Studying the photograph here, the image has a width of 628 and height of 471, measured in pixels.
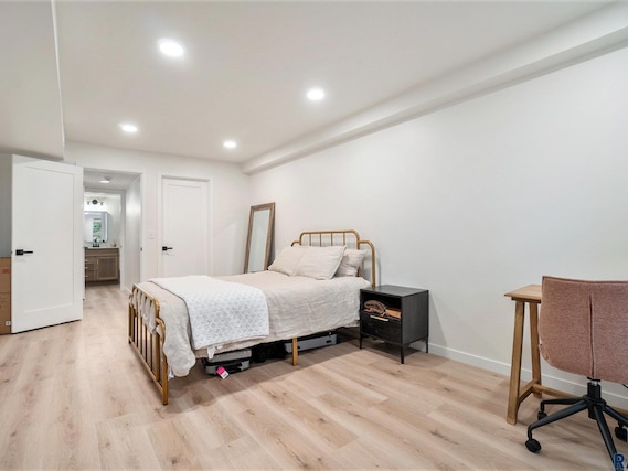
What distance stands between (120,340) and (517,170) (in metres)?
4.21

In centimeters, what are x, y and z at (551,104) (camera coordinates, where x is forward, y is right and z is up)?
(237, 175, 97)

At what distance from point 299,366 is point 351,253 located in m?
1.37

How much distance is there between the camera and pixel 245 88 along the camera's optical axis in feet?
9.81

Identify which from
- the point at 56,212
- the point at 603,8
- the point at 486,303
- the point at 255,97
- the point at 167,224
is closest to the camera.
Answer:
the point at 603,8

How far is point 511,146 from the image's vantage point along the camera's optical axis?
2577 millimetres

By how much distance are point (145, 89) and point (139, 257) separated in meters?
3.24

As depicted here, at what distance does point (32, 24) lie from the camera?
158 centimetres

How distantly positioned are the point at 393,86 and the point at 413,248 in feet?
5.17

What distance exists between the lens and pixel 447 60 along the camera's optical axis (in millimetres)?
2563

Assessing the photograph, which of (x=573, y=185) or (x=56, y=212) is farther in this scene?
(x=56, y=212)

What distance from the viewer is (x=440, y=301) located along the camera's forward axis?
119 inches

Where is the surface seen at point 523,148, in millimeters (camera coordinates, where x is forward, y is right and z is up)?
(2510, 1637, 682)

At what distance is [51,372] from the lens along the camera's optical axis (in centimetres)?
264

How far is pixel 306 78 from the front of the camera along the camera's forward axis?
282 centimetres

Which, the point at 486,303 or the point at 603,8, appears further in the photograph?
the point at 486,303

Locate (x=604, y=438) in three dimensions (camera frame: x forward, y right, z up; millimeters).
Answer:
(1561, 1405, -984)

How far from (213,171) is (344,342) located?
3.83 m

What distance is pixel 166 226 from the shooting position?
17.3ft

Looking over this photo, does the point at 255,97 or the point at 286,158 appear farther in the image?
the point at 286,158

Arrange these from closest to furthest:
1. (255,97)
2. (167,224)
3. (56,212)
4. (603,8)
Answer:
(603,8) < (255,97) < (56,212) < (167,224)

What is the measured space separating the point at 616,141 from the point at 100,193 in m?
9.13

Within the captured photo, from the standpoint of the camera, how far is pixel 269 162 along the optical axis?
5.18 m
